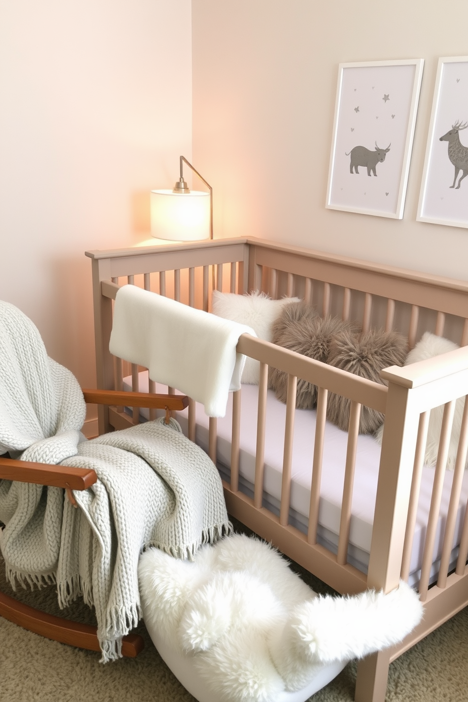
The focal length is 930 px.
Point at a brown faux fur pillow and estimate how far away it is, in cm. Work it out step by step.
Location: (303, 342)
Opposite edges: (296, 406), (313, 306)
Size in pixels = sqrt((313 - 296)^2 + (406 - 306)^2) = 101 px
Real size ≈ 37.7 cm
Depth = focal length * real size / size in pixels = 930 * 37.7 / 101 = 347.1 cm
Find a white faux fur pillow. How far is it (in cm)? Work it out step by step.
Location: (250, 316)
Opposite edges: (245, 295), (257, 384)
Size in pixels = sqrt((257 - 245)^2 + (384 - 295)^2) = 90 px
Real size ≈ 35.8 cm
Depth = focal length * real size / size in pixels = 930 * 35.8 / 90 = 369.9 cm
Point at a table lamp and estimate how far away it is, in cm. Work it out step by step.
Location: (182, 211)
Opposite edges: (171, 240), (197, 171)
Size in pixels = sqrt((197 - 171)^2 + (240 - 171)^2) = 74 px
Real size ≈ 30.8 cm
Depth = focal length * real size / size in pixels = 930 * 30.8 / 74 = 387.1 cm
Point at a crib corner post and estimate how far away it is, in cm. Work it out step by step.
Location: (394, 484)
Opposite edges: (384, 589), (398, 368)
Size in pixels = sqrt((398 - 384)^2 + (589 - 368)^2) = 221 px
Real size ≈ 61.2 cm
Depth = focal length * real size / size in pixels = 930 * 61.2 / 221 = 257.5 cm
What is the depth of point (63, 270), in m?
3.91
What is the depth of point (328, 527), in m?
2.86
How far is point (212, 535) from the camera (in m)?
3.08
